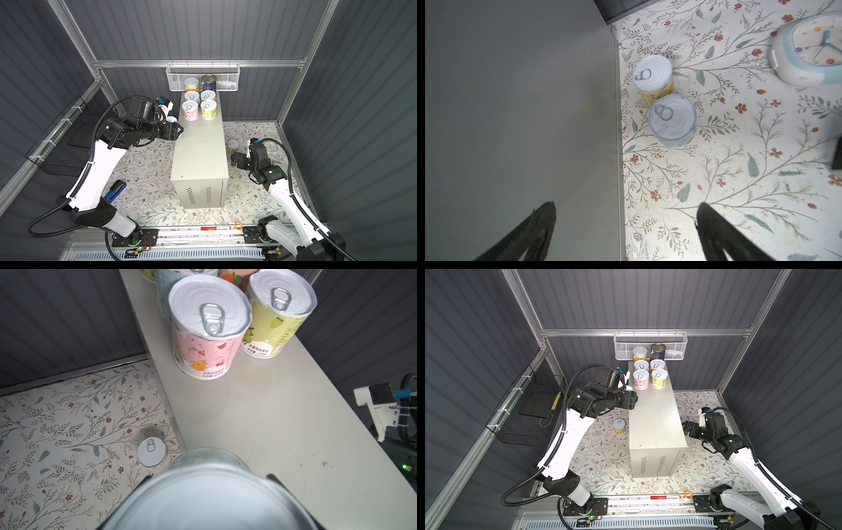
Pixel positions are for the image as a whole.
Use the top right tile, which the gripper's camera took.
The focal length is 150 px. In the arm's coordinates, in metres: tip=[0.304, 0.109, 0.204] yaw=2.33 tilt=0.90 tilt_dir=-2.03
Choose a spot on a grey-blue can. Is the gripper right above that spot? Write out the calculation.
Grey-blue can: pixel (673, 119)
Spot straight below the gripper: (667, 194)
Offset right in the image ≈ 0.030 m
Offset up in the image ≈ 0.107 m
Image right, in the arm's axes = (cos(yaw), sin(yaw)) = (cos(2.33), sin(2.33)) = (-0.688, 0.725)
Image up, in the arm's axes = (-sin(yaw), cos(yaw)) = (-0.725, -0.688)
Move = offset right * image right + offset up * image up = 0.030 * (-0.688, 0.725) + 0.107 * (-0.725, -0.688) = (-0.098, -0.052) m
Target = tip + move = (0.304, 0.109) + (-0.098, -0.052) = (0.206, 0.057) m
Distance to move = sqrt((-0.098)^2 + (-0.052)^2) = 0.111 m
Lined up (within 0.02 m)? 0.111 >= 0.02, so no
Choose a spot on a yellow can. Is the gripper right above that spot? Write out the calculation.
Yellow can: pixel (653, 79)
Spot straight below the gripper: (667, 194)
Offset right in the image ≈ 0.003 m
Offset up in the image ≈ 0.186 m
Image right, in the arm's axes = (cos(yaw), sin(yaw)) = (cos(2.33), sin(2.33)) = (-0.688, 0.725)
Image up, in the arm's axes = (-sin(yaw), cos(yaw)) = (-0.725, -0.688)
Move = offset right * image right + offset up * image up = 0.003 * (-0.688, 0.725) + 0.186 * (-0.725, -0.688) = (-0.137, -0.126) m
Target = tip + move = (0.304, 0.109) + (-0.137, -0.126) = (0.167, -0.017) m
Distance to move = sqrt((-0.137)^2 + (-0.126)^2) = 0.186 m
Lined up (within 0.02 m)? 0.186 >= 0.02, so no
